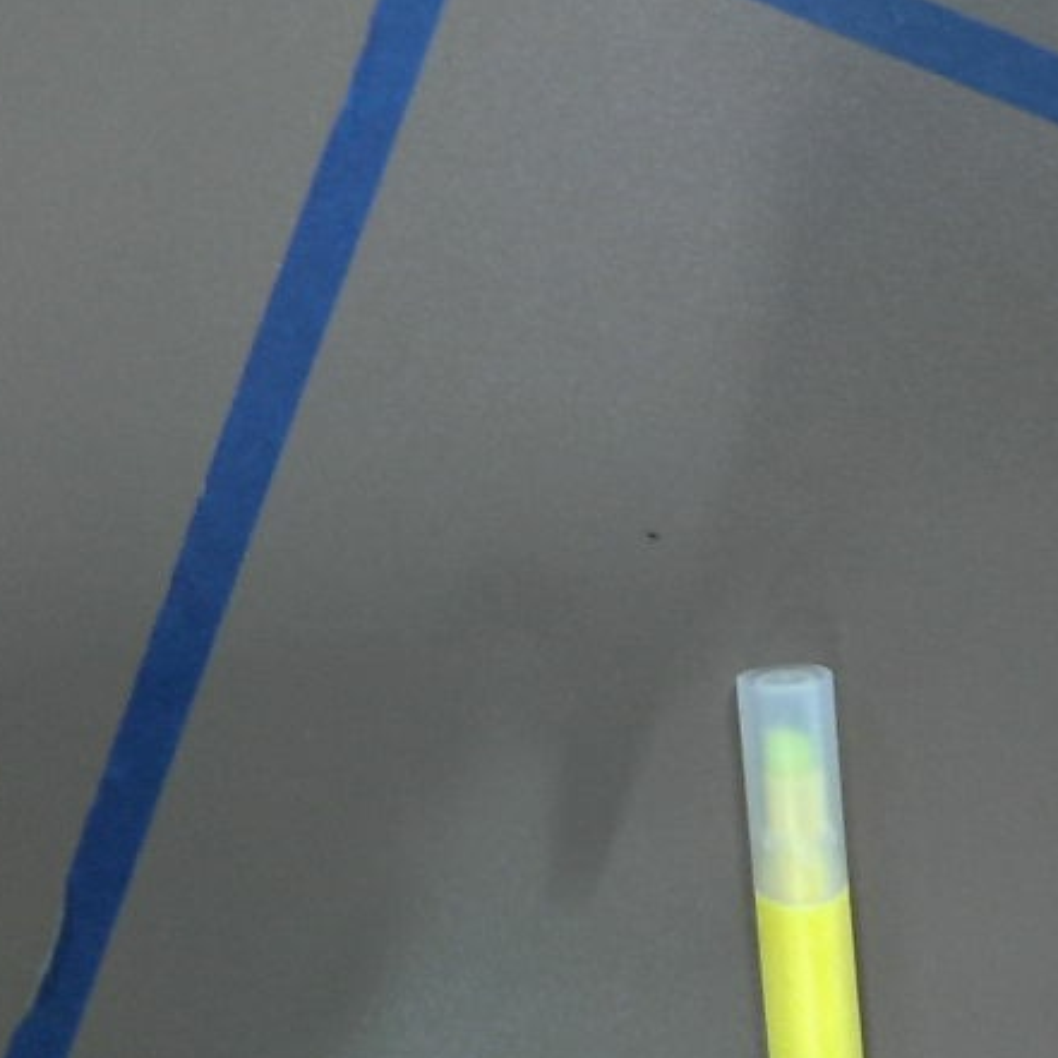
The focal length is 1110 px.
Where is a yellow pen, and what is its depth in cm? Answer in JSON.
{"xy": [785, 706], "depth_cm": 17.6}
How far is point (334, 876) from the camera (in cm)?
18.5
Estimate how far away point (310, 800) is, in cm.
18.4
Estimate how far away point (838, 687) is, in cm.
18.4
